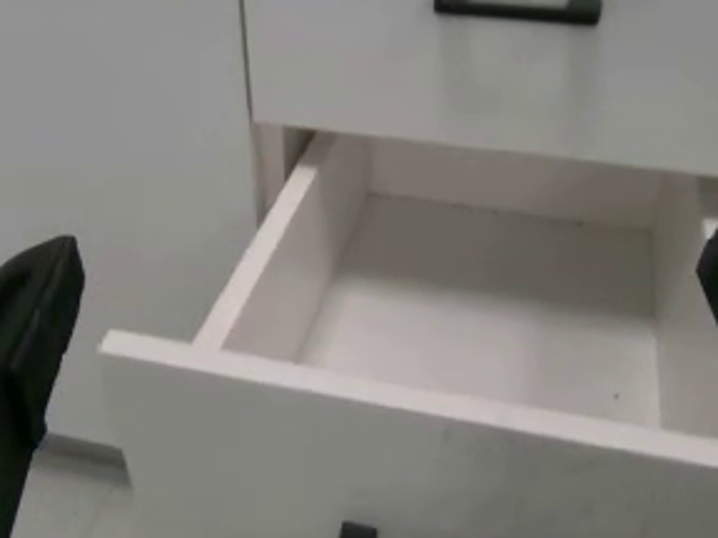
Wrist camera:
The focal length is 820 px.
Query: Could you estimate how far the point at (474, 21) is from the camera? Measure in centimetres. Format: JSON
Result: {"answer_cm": 54.0}
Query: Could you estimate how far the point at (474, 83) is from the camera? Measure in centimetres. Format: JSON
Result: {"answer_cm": 56.4}
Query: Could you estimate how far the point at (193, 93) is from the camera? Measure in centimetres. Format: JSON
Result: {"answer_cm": 61.4}
